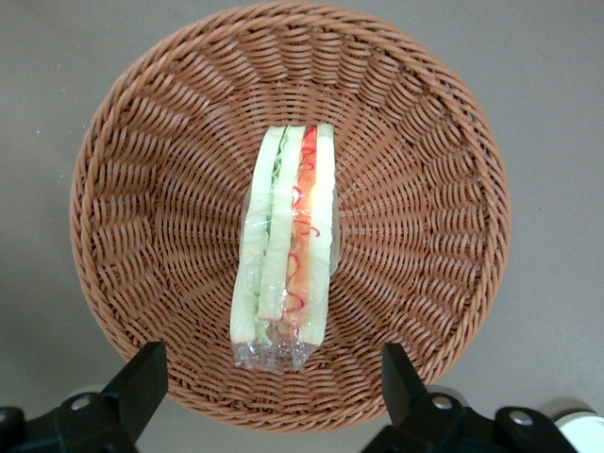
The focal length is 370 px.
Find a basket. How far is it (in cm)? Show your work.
Position in the image: (170, 142)
Edge pixels: (70, 217), (510, 217)
Size in the image = 510 - 70 = 440 px
Physical size ≈ 28.9 cm
Depth = focal length × physical size / size in the image = 370 × 28.9 / 440 = 24.3 cm
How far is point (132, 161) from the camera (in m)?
0.26
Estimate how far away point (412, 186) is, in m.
0.28
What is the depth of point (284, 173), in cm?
22.4
